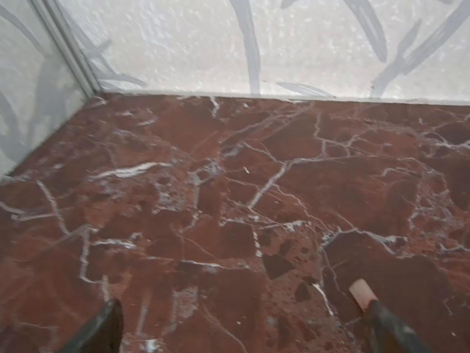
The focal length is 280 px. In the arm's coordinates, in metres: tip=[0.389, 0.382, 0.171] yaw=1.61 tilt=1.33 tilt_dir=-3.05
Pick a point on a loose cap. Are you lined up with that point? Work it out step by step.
Loose cap: pixel (361, 294)
Where the gripper would land, going straight down: below the image
Offset right in the image ~ 0.076 m
Offset up in the image ~ 0.063 m
Image right, in the arm's axes = (cos(yaw), sin(yaw)) = (cos(1.61), sin(1.61)) = (-0.039, 0.999)
Image up, in the arm's axes = (-sin(yaw), cos(yaw)) = (-0.999, -0.039)
Move = offset right * image right + offset up * image up = 0.076 * (-0.039, 0.999) + 0.063 * (-0.999, -0.039) = (-0.066, 0.073) m
New position = tip + move = (0.389, 0.382) + (-0.066, 0.073) = (0.323, 0.455) m
Length of the move = sqrt((-0.066)**2 + 0.073**2) = 0.098 m
Lined up (within 0.02 m)? 0.098 >= 0.02, so no
